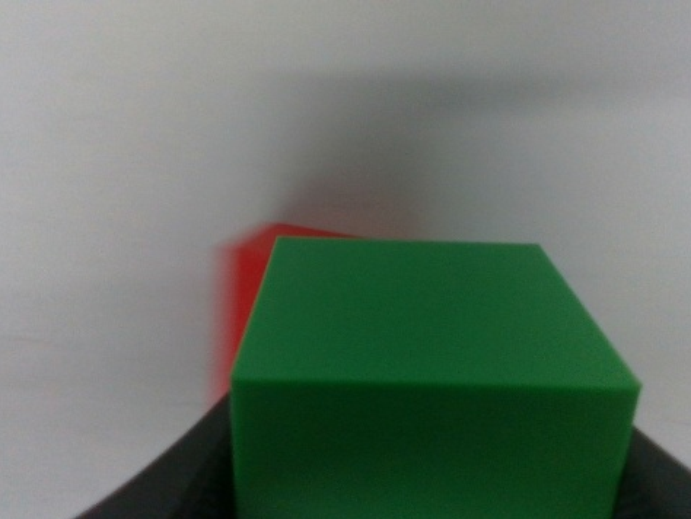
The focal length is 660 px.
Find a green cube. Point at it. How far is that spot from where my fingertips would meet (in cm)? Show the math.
Where the fingertips would meet: at (401, 443), depth ≈ 11.9 cm
Green cube: at (430, 381), depth ≈ 8.3 cm
Forward = object depth - fingertip depth = 8.3 - 11.9 = -3.6 cm
Right of the fingertips ≈ 0.1 cm
Down from the fingertips ≈ -1.8 cm
Straight-line distance = √(forward² + right² + down²) = √((-3.6)² + 0.1² + (-1.8)²) = 4.0 cm
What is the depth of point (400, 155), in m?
0.205
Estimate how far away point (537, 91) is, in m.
0.201
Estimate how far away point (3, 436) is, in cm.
22.8
